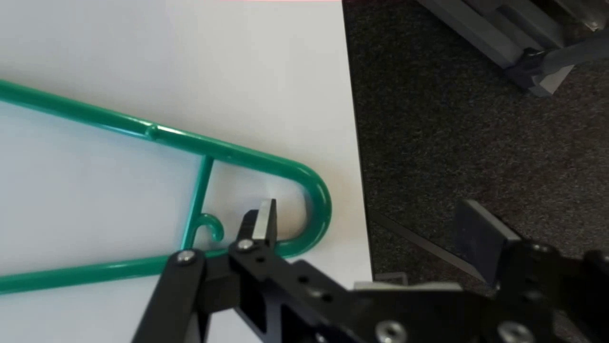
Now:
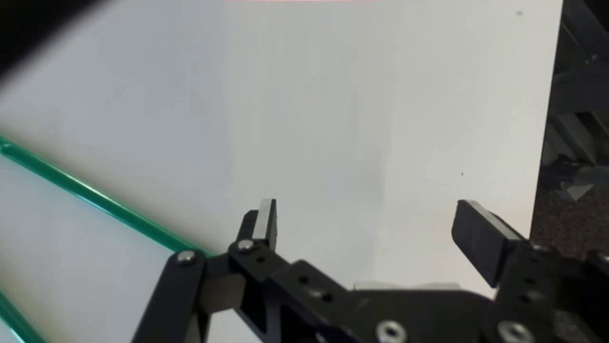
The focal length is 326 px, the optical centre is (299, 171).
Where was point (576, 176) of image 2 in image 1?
[544, 63]
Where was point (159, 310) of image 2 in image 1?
on the gripper
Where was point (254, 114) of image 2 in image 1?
out of view
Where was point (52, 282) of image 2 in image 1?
out of view
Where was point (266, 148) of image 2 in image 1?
out of view
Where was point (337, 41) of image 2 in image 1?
out of view
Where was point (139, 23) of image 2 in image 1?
out of view
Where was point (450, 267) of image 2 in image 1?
[245, 28]
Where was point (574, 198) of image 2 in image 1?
[551, 91]
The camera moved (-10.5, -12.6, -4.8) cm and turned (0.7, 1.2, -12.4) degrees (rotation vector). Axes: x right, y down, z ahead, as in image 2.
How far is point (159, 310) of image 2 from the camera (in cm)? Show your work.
Same point in image 1: it moves with the camera, so can't triangulate
Estimated depth ≈ 8.3 cm
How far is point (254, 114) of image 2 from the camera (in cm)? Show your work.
Same point in image 1: out of view, so can't triangulate
Estimated depth ≈ 18.7 cm
